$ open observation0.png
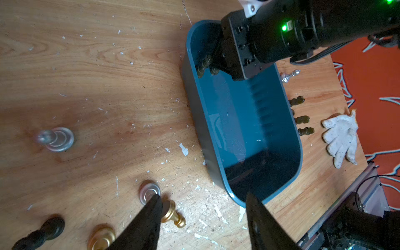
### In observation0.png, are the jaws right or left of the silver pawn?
right

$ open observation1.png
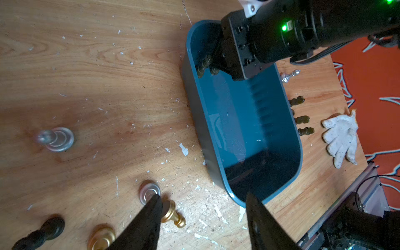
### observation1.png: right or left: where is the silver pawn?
left

